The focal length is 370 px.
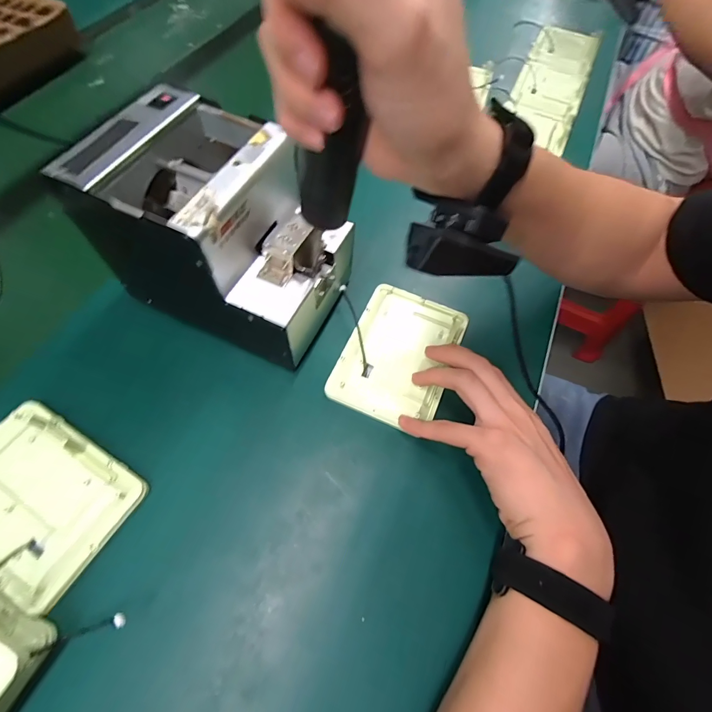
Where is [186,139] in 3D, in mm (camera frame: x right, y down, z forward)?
(-140, -179, 306)

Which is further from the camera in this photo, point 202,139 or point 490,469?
point 202,139

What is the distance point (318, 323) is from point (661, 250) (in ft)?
0.95

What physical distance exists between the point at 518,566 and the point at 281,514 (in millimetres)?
172

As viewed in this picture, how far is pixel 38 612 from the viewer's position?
0.802ft

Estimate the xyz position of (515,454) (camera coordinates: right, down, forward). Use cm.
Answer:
(10.9, 6.7, 25.4)

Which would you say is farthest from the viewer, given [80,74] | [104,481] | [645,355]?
[645,355]

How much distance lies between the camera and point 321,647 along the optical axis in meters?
0.25

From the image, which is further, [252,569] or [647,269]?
[647,269]

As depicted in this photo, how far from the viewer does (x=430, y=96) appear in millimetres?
151

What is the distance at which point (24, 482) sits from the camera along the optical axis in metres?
0.28

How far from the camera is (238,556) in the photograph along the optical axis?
275 millimetres

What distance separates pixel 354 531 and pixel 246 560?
0.08 meters

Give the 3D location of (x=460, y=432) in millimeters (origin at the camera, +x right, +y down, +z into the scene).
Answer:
(78, 57, 277)

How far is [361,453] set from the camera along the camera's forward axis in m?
0.32

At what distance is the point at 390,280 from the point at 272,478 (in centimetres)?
22.1

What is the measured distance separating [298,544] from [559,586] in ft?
0.57

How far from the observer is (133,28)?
639mm

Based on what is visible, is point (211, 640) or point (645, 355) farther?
point (645, 355)

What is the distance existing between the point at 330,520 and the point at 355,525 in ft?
0.07

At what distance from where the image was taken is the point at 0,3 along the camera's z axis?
22.20 inches

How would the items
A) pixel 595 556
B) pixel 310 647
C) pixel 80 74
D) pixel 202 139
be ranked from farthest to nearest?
pixel 80 74 > pixel 202 139 > pixel 310 647 > pixel 595 556

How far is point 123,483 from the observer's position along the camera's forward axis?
0.28m
